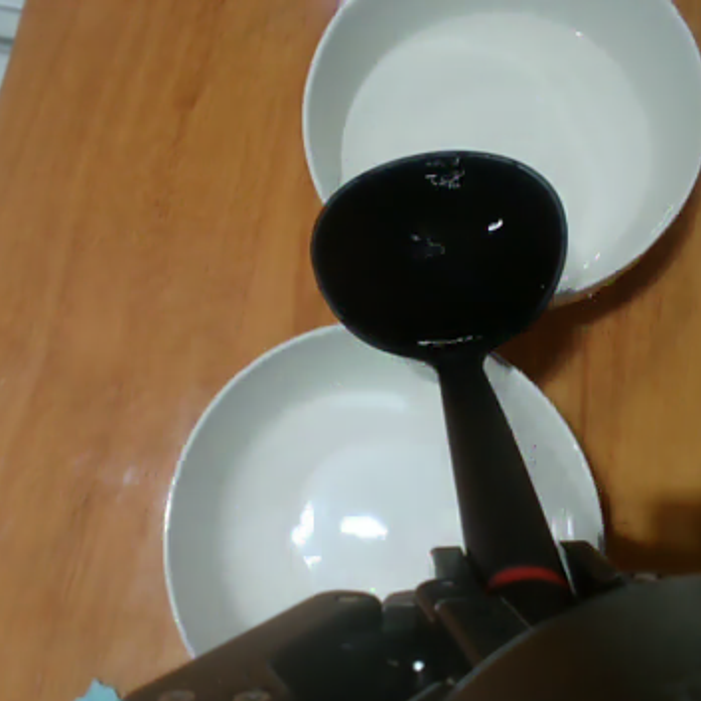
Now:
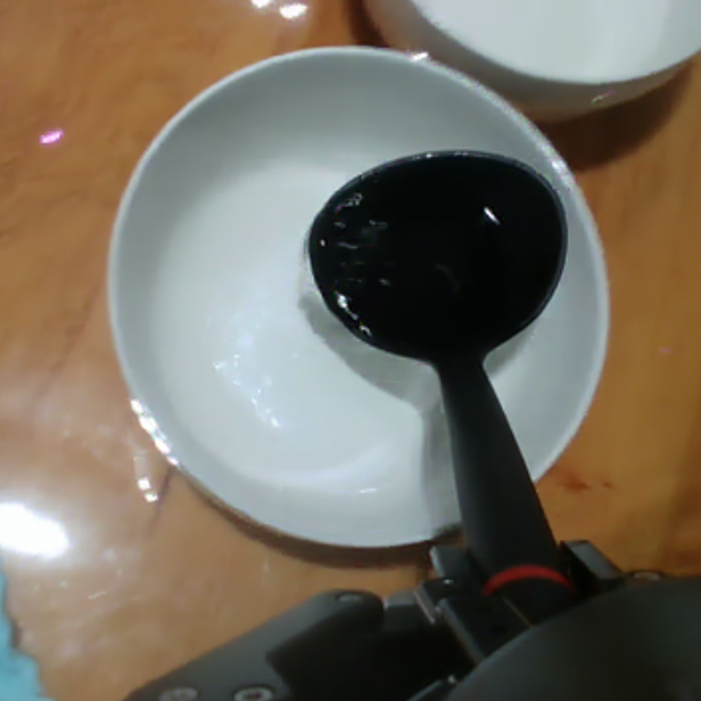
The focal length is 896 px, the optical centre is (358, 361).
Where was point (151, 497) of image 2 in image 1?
hidden
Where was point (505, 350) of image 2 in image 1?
hidden
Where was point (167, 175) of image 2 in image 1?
[204, 465]
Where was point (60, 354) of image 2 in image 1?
hidden
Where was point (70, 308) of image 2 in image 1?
hidden
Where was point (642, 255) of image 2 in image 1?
[676, 387]
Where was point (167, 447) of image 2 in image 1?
hidden
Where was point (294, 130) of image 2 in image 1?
[310, 379]
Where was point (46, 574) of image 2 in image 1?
out of view
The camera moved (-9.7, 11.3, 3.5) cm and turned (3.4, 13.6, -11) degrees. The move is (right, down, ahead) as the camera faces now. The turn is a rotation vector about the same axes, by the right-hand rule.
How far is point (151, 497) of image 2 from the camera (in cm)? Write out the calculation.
Match in image 1: hidden, so can't triangulate
Depth ≈ 36.6 cm
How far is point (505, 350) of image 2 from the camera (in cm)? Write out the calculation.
Match in image 1: hidden, so can't triangulate
Depth ≈ 37.8 cm
